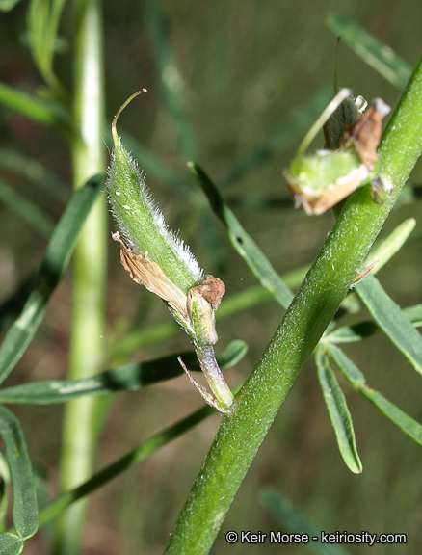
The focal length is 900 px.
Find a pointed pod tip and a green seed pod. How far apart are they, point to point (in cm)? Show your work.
Pointed pod tip: at (118, 114), depth ≈ 5.5 cm
Green seed pod: at (165, 265), depth ≈ 5.6 cm
Difference across the image ≈ 1.0 cm
Depth difference = 5.6 - 5.5 = 0.1 cm
Total distance = √(difference across the image² + depth difference²) = √(1.0² + 0.1²) = 1.0 cm
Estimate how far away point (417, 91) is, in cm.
5.1
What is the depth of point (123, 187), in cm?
5.4
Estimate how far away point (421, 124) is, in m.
0.051
